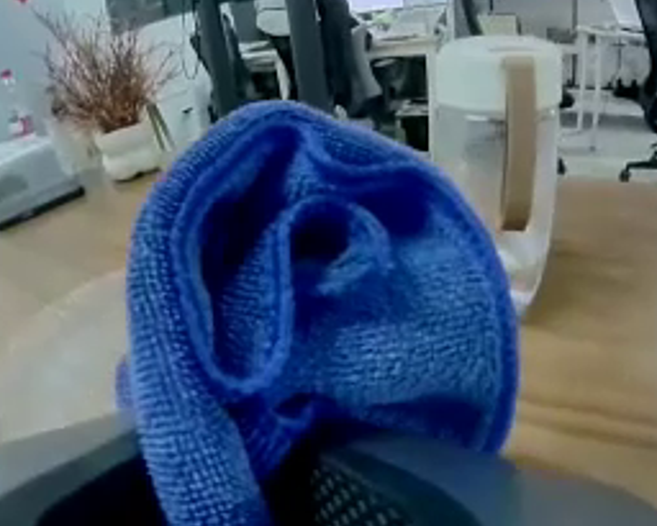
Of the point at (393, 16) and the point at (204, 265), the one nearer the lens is the point at (204, 265).
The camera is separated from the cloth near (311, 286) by 3.5 inches.
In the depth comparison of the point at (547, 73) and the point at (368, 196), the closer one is the point at (368, 196).
